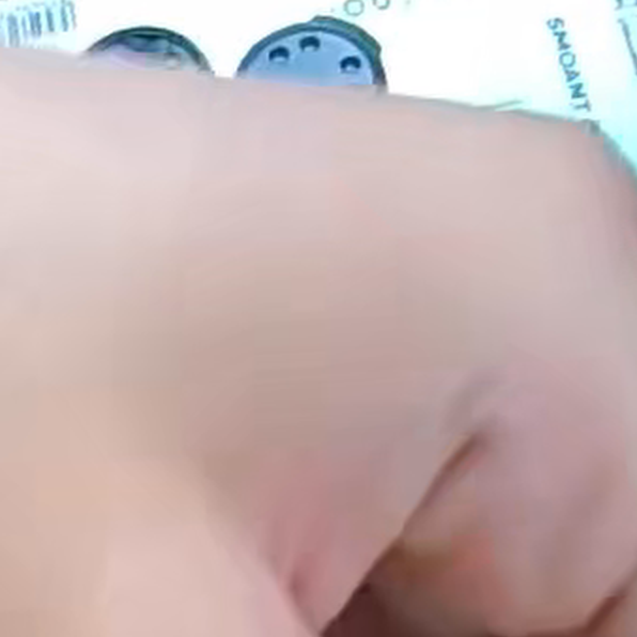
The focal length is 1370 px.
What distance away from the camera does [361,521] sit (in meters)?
0.087

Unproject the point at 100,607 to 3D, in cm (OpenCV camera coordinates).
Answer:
(-1.2, 1.6, 7.7)

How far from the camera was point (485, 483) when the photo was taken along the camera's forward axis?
0.267 ft

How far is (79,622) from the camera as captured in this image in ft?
0.252

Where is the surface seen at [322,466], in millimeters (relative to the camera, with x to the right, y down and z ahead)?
(0, 9, 84)

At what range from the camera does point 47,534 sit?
77 mm

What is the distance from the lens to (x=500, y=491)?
81 mm

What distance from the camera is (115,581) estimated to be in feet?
0.254

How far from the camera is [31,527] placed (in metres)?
0.077

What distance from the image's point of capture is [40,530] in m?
0.077

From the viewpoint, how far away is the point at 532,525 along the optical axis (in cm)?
8.2

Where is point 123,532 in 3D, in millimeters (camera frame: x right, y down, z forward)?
(-11, 12, 77)
